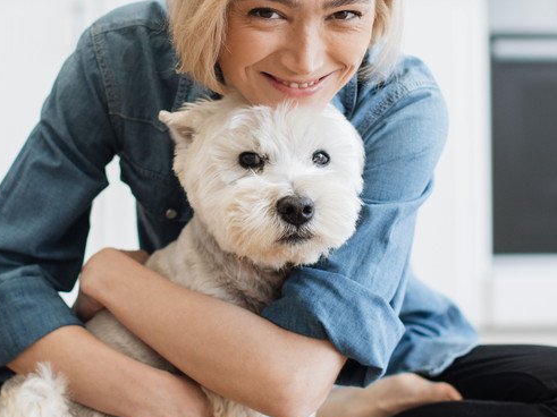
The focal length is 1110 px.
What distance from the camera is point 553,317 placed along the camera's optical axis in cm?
317

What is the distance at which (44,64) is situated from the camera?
3.09m

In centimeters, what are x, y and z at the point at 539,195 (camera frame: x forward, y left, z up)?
(322, -74, 4)

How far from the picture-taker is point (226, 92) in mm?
1462

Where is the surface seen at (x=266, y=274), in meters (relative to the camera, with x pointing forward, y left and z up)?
(1.47, 0.02, -0.09)

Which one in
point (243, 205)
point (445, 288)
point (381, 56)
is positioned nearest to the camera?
point (243, 205)

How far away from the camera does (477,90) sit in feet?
10.4

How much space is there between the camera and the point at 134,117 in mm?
1594

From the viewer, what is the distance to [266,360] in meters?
1.36

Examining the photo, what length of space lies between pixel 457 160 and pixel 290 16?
1.85 metres

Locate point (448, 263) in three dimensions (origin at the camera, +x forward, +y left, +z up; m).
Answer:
(3.14, -0.47, -0.15)

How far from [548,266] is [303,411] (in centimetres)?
197

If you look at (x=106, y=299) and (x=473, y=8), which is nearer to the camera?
(x=106, y=299)

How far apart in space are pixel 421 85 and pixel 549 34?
176 cm

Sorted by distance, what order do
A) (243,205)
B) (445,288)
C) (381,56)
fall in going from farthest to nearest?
1. (445,288)
2. (381,56)
3. (243,205)

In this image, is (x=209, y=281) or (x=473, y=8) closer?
(x=209, y=281)

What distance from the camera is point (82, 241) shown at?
1608 mm

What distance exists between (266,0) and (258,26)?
0.03 meters

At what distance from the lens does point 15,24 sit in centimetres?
308

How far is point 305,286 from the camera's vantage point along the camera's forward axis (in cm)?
140

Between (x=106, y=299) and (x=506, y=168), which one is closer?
(x=106, y=299)

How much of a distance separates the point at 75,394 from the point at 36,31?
73.2 inches

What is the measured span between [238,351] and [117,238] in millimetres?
1753
